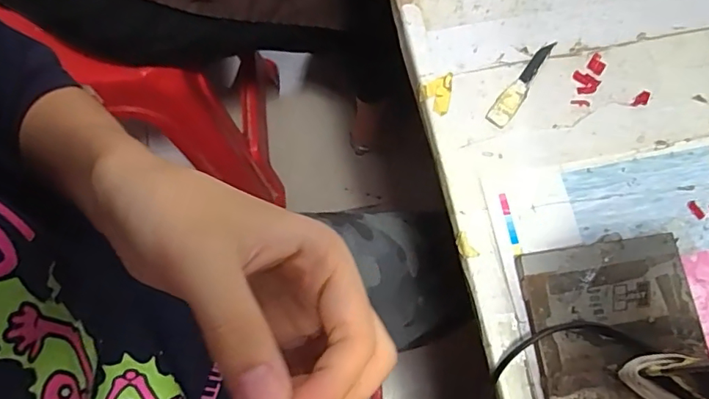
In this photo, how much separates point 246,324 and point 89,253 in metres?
0.207

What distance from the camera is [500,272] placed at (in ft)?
1.011

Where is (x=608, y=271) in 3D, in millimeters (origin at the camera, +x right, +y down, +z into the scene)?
(153, 43, 291)

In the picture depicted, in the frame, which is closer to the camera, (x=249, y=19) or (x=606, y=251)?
(x=606, y=251)

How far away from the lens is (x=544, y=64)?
1.160 ft

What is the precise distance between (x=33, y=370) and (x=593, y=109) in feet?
1.162

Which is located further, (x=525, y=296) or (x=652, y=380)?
(x=525, y=296)

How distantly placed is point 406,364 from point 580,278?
0.724 metres

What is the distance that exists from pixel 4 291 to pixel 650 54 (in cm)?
40.9

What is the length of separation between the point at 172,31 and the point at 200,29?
0.101ft

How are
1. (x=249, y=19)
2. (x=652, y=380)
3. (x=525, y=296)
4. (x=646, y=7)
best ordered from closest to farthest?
(x=652, y=380)
(x=525, y=296)
(x=646, y=7)
(x=249, y=19)

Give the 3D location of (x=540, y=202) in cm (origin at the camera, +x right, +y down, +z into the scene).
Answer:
(12.1, 0.2, 32.0)

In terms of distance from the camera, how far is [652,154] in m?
0.326

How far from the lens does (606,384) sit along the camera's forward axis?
271 millimetres

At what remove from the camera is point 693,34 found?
354mm

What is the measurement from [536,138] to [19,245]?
0.296m

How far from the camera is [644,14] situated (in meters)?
0.362

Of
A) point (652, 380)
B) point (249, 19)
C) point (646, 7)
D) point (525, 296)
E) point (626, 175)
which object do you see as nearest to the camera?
point (652, 380)

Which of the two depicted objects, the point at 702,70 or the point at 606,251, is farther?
the point at 702,70

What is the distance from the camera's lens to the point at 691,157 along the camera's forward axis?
322 millimetres

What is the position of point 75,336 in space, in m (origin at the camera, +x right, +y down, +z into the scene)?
(-0.143, 0.072, 0.281)

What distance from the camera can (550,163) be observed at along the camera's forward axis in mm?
330

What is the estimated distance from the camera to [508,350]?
0.951 feet
